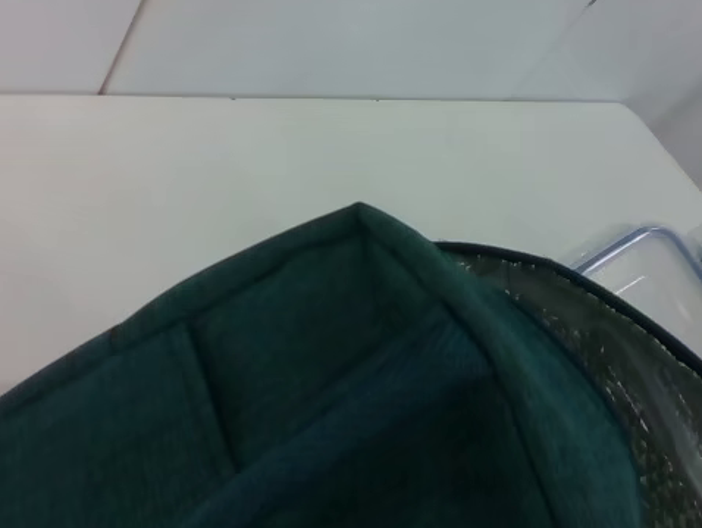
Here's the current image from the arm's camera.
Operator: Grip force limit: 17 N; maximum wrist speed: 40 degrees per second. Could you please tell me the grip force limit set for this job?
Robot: 17 N
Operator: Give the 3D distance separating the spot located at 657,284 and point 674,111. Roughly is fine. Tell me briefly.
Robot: roughly 37 centimetres
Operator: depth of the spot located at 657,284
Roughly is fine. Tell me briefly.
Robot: 71 centimetres from the camera.
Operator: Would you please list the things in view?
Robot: There is a dark green fabric item, a dark-rimmed object with a shiny surface, and part of a clear plastic item on a white surface by a pale wall.
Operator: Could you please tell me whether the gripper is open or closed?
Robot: No gripper jaws are clearly visible.
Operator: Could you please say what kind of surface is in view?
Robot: A plain white surface.
